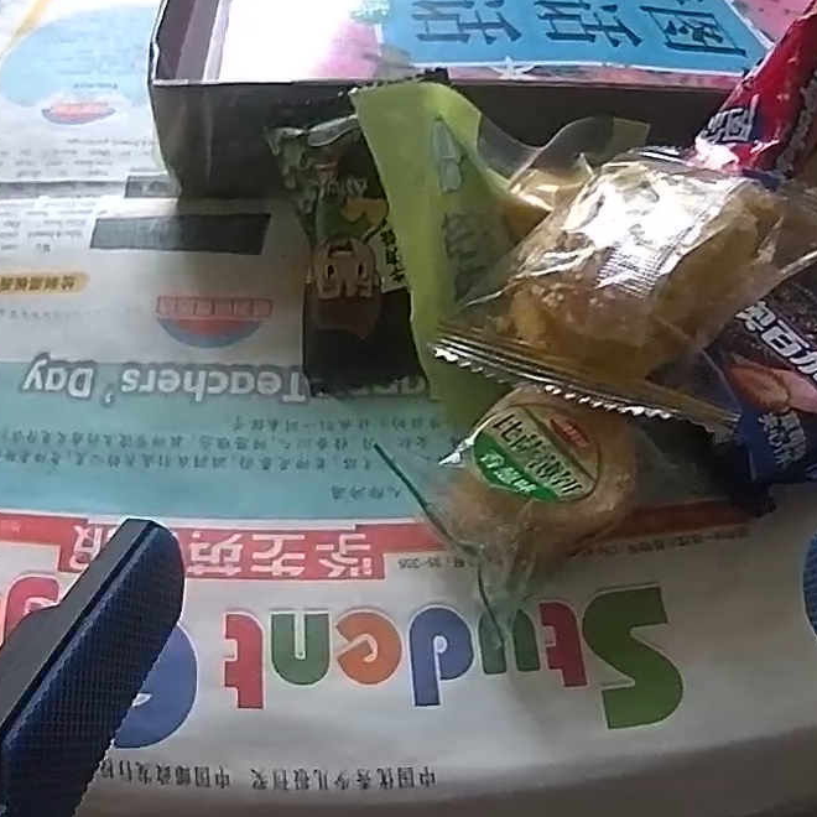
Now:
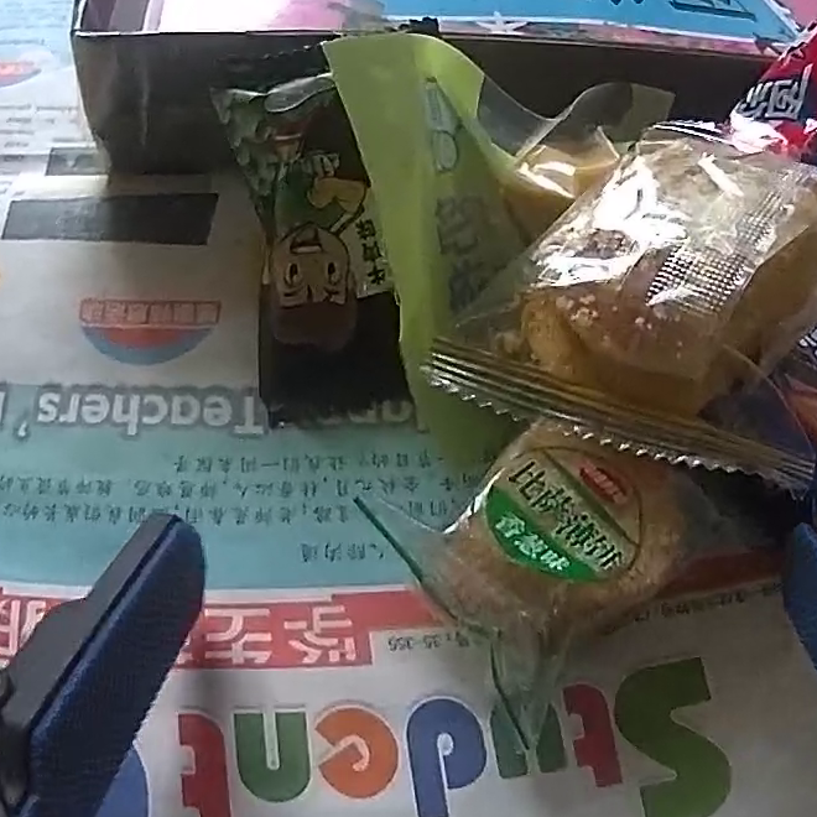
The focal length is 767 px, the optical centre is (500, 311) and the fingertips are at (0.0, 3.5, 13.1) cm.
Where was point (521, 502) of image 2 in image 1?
[501, 443]
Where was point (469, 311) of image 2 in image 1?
[466, 299]
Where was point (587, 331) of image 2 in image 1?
[555, 311]
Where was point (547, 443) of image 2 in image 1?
[526, 401]
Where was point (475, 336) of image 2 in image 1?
[471, 318]
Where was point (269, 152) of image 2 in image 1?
[311, 178]
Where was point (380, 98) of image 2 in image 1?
[396, 136]
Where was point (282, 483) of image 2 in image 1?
[319, 439]
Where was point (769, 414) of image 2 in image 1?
[706, 378]
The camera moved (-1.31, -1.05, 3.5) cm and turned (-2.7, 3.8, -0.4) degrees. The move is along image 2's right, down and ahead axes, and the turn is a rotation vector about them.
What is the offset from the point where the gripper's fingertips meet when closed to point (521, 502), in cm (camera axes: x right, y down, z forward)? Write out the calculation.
In image 1: (501, 443)
Lens distortion: small
Corrected for the turn = (501, 443) rotated by (2.7, -3.8, 0.4) degrees = (449, 406)
Parallax in y = 406 - 502 = -96 px
Pixels from centre = 406 - 311 = 95 px
Depth = (focal length × move down - pixels from centre × move ahead) / parallax = (767 × (-1.05) - 95 × 3.5) / (-96) = (-805.35 - 332.5) / (-96) = -1137.85 / (-96) = 11.9 cm
Right of the camera = (x - centre x) × depth / focal length = (521 - 500) × 11.9 / 767 = 0.3 cm
Down from the camera = (y - centre y) × depth / focal length = (502 - 311) × 11.9 / 767 = 3.0 cm
From the fingertips = (right, down, depth) - fingertips = (0.3, 3.0, 11.9) - (0.0, 3.5, 13.1) = (0.3, -0.5, -1.2) cm
If I closed now, would that point be between the fingertips? yes
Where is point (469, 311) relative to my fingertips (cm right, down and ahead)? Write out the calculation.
In image 1: (466, 299)
Lens distortion: small
Corrected for the turn = (466, 299) rotated by (2.7, -3.8, 0.4) degrees = (415, 262)
Parallax in x = 415 - 469 = -54 px
Pixels from centre = 415 - 500 = -85 px
Depth = (focal length × move right - pixels from centre × move ahead) / parallax = (767 × (-1.31) - (-85) × 3.5) / (-54) = (-1004.77 - (-297.5)) / (-54) = -707.27 / (-54) = 13.1 cm
Right of the camera = (x - centre x) × depth / focal length = (469 - 500) × 13.1 / 767 = -0.5 cm
Down from the camera = (y - centre y) × depth / focal length = (311 - 311) × 13.1 / 767 = 0.0 cm
From the fingertips = (right, down, depth) - fingertips = (-0.5, 0.0, 13.1) - (0.0, 3.5, 13.1) = (-0.5, -3.5, 0.0) cm
If I closed now, would that point be between the fingertips? no
